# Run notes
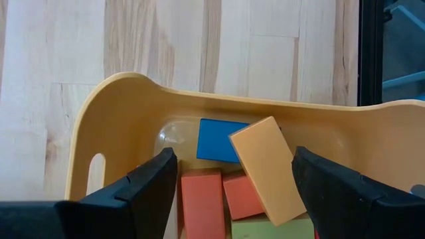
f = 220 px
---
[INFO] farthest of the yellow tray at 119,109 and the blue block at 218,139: the blue block
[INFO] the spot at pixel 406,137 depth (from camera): 5.3 in
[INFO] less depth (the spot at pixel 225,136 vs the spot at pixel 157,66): the spot at pixel 225,136
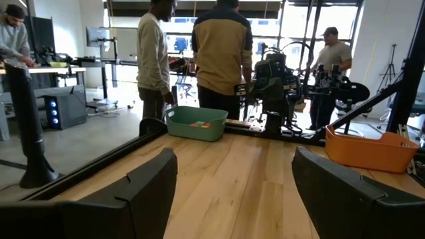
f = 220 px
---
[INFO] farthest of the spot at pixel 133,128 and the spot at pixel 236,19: the spot at pixel 133,128
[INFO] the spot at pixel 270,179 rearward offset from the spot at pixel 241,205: 3.5 in
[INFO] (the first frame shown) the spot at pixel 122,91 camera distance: 5.0 in
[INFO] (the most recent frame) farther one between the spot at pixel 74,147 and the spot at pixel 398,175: the spot at pixel 74,147
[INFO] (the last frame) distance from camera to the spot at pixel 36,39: 110.7 in
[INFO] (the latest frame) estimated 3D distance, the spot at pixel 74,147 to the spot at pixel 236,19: 88.2 in
